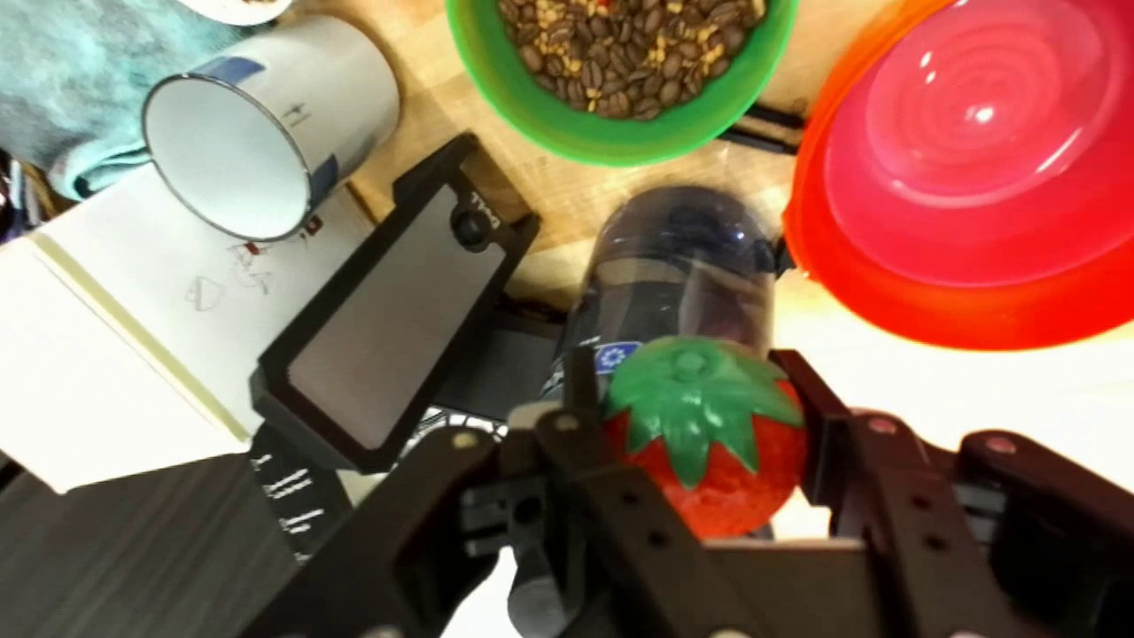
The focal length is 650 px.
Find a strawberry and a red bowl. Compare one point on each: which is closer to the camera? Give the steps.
Strawberry: pixel (708, 447), depth ~ 12.7 cm
Red bowl: pixel (967, 315), depth ~ 28.1 cm
Compare the depths: 12.7 < 28.1
Answer: strawberry
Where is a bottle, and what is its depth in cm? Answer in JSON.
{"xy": [677, 288], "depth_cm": 25.3}
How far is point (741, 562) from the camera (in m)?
0.091
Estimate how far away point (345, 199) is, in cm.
36.6
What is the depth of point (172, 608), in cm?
65.5
